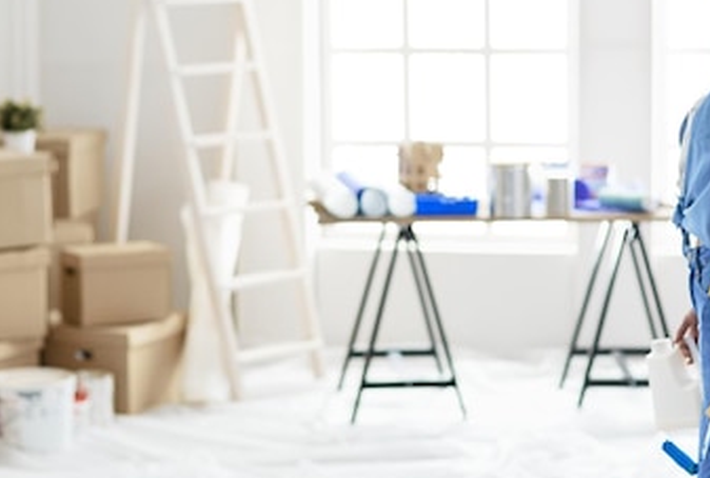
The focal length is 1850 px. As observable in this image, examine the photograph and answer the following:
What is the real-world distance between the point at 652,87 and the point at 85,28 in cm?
235

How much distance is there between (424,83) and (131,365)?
1.94 meters

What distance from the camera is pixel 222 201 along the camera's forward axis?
23.2 feet

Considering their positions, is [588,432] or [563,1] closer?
[588,432]

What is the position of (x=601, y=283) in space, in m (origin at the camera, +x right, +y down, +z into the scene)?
(1.00, 0.18, 7.53)

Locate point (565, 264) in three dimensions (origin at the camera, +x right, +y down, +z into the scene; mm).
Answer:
(858, 103, 7551)

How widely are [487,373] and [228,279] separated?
109 cm

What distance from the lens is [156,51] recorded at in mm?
7668

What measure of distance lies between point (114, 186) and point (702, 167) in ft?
13.4

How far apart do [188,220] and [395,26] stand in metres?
1.38

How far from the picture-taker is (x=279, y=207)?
23.1ft

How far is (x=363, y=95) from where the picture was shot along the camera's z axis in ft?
25.5

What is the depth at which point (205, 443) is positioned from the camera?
615cm

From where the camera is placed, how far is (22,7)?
7.57 m

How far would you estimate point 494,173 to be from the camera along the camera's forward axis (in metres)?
6.37

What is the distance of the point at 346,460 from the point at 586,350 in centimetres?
180

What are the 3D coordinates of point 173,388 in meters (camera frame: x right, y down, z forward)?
(-0.67, 0.55, 6.82)

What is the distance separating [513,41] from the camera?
7673 mm

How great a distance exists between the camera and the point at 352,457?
590cm

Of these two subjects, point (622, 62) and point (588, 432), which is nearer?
point (588, 432)
